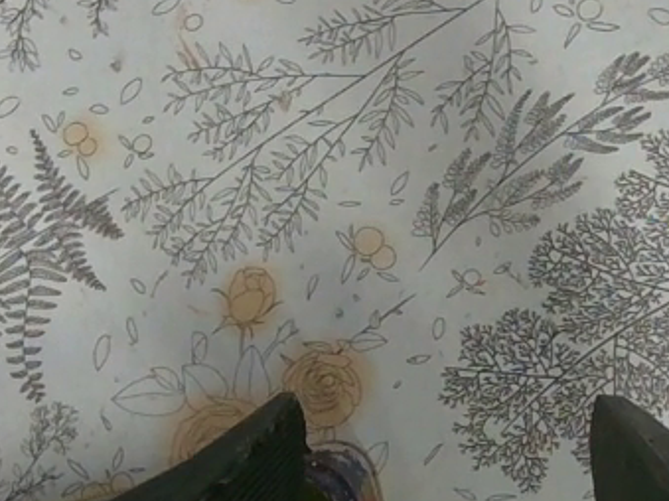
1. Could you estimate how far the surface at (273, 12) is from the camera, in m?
0.302
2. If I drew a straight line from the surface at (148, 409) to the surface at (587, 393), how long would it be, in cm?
14.9
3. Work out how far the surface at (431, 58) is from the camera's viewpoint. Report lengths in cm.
29.0
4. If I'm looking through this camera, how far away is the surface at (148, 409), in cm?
30.2
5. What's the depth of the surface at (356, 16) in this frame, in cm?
29.6
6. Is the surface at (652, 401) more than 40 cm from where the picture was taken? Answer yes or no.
no
